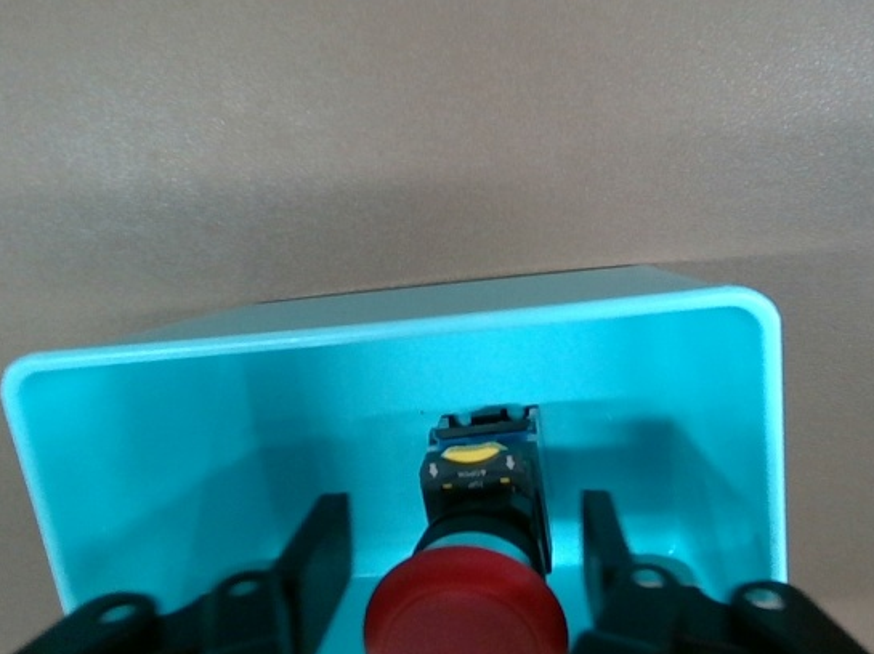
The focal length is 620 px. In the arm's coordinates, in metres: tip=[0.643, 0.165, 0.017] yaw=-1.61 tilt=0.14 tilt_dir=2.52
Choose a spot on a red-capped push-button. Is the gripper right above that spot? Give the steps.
Red-capped push-button: pixel (467, 621)
Going straight down, the gripper lands at: (477, 474)
Offset right in the image ≈ 0.008 m
Offset up in the image ≈ 0.016 m (measured parallel to the ground, though from here the point appears below the landing spot)
Image right, in the arm's axes = (cos(yaw), sin(yaw)) = (cos(-1.61), sin(-1.61)) = (-0.039, -0.999)
Image up, in the arm's axes = (-sin(yaw), cos(yaw)) = (0.999, -0.039)
Move = offset right * image right + offset up * image up = 0.008 * (-0.039, -0.999) + 0.016 * (0.999, -0.039) = (0.016, -0.009) m
Goal = tip + move = (0.643, 0.165) + (0.016, -0.009) = (0.659, 0.156) m
Length of the move = sqrt(0.016^2 + (-0.009)^2) = 0.018 m
Lined up (within 0.02 m)? 0.018 < 0.02, so yes
